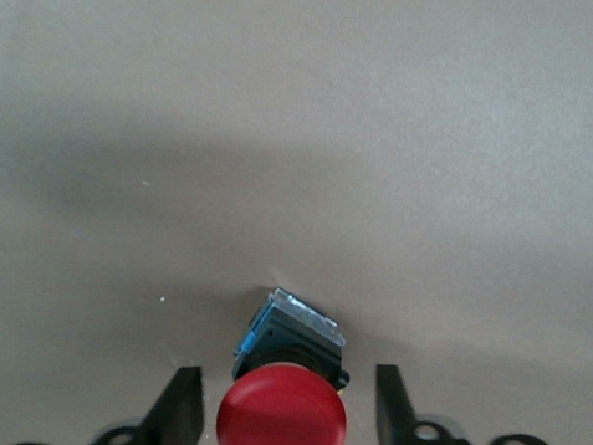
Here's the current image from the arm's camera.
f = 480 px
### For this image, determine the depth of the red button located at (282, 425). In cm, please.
14 cm

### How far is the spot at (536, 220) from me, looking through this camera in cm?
20 cm

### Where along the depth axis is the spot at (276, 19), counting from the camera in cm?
19 cm

